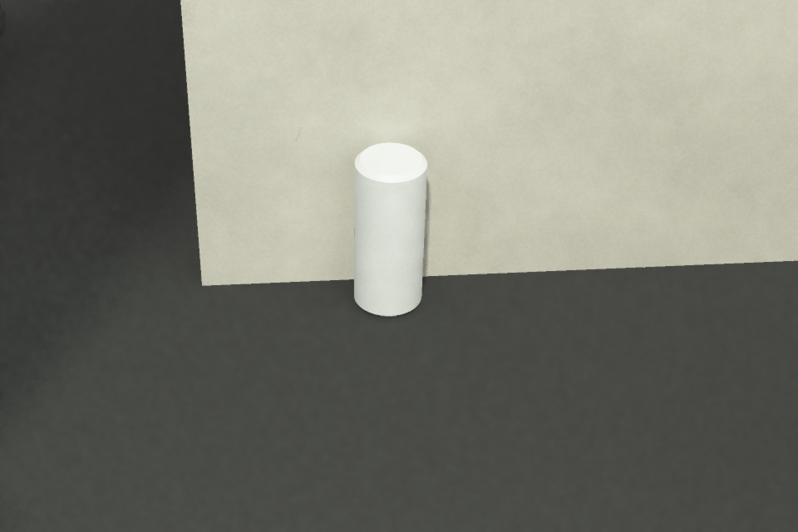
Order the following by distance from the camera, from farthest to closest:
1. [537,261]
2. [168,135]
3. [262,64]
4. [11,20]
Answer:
[11,20], [168,135], [537,261], [262,64]

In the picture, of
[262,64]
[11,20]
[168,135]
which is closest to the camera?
[262,64]

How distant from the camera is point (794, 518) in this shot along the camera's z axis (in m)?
0.30

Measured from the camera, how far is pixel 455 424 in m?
0.33

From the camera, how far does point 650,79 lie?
346 millimetres

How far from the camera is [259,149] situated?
34.6cm

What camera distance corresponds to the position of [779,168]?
1.202ft

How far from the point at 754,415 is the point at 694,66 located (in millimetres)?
88

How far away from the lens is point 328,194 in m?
0.36

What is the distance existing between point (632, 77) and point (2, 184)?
18.9 centimetres

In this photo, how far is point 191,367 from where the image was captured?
34.2cm

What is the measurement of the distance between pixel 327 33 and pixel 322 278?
0.240 ft

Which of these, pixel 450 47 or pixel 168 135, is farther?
pixel 168 135

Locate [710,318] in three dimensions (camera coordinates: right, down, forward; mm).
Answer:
(83, 14, 363)

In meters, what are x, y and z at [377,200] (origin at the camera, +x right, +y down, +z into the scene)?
(-0.005, -0.016, 0.338)

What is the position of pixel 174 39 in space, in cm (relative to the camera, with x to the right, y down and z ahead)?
(-8.0, -8.0, 48.6)

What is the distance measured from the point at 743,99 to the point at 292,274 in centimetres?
12.7

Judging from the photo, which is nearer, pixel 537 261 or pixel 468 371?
pixel 468 371

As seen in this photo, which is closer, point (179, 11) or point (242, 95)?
point (242, 95)

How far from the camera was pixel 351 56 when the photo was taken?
334 millimetres

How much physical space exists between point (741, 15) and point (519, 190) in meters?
0.07

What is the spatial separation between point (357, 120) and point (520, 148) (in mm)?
43

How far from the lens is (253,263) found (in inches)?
14.45
